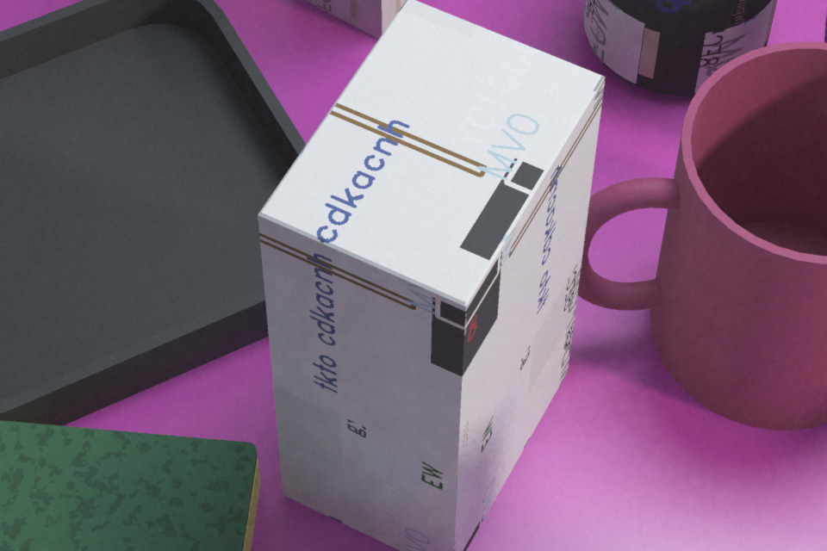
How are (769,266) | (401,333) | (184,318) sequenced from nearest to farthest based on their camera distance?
(401,333) < (769,266) < (184,318)

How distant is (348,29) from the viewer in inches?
33.77

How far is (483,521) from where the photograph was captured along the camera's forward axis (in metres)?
0.74

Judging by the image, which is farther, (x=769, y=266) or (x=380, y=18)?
(x=380, y=18)

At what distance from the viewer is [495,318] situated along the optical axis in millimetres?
629

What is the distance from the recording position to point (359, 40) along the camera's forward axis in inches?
33.65

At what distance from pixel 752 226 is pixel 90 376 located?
248 millimetres

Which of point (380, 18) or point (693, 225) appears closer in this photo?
point (693, 225)

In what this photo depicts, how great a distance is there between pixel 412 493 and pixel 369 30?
230mm

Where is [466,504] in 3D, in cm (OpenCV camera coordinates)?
(1.7, 7.4, 70.0)

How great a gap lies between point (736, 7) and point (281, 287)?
248mm

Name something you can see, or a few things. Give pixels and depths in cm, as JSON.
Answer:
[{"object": "mug", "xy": [723, 276], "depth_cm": 70.0}]

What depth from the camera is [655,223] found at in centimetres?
80.7

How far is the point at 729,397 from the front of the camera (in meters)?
0.75

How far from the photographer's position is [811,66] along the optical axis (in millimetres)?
728

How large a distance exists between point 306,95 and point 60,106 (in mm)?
94

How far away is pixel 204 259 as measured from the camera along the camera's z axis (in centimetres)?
79.3

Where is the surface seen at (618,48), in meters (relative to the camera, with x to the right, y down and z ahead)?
(0.077, -0.086, 0.826)
